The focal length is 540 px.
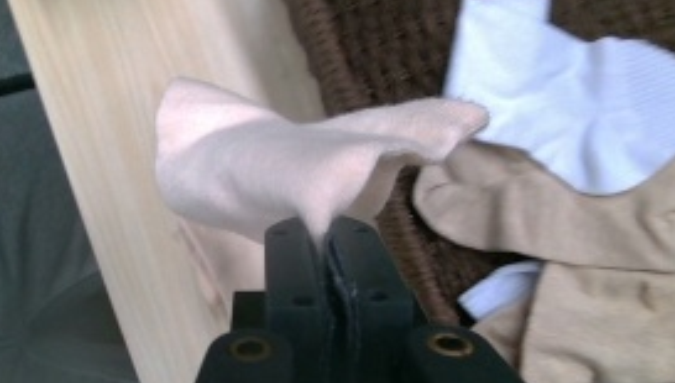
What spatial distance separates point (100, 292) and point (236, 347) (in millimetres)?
418

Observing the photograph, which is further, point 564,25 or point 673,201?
point 564,25

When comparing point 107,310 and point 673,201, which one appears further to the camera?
point 107,310

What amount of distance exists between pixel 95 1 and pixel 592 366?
1.164 ft

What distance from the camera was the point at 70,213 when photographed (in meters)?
0.407

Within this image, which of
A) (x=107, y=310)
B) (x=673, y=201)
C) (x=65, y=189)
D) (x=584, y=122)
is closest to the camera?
(x=673, y=201)

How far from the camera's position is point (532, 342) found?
278 millimetres

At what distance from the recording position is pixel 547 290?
28.9 centimetres

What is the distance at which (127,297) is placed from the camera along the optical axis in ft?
1.021

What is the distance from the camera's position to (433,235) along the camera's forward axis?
315mm

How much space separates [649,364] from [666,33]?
0.619ft

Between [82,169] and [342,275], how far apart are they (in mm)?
283

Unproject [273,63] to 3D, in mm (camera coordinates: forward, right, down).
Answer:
(334, -40, -79)

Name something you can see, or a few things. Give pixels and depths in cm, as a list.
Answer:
- white sock (611, 92): 31.7 cm

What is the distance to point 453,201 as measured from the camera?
0.310m

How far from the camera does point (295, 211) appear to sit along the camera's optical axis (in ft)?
0.387

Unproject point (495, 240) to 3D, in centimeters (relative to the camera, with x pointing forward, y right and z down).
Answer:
(29.8, 8.3, 2.7)

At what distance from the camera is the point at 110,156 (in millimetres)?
322
